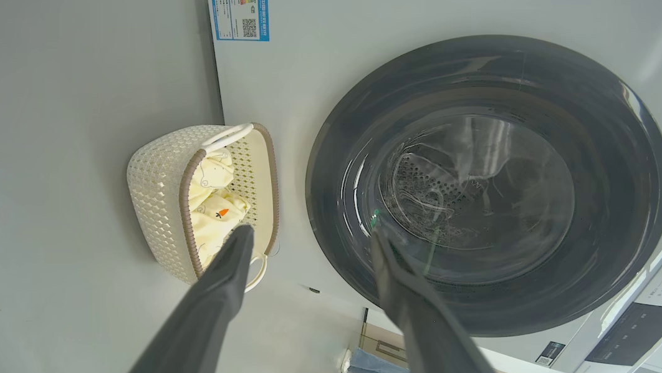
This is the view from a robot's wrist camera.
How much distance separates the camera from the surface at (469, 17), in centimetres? 35.9 cm
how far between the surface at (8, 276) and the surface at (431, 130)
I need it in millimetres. 586 mm
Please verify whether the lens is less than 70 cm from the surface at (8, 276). yes
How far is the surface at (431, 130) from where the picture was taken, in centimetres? 47.6 cm
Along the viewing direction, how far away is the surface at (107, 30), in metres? 0.387 m
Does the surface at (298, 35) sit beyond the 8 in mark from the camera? yes
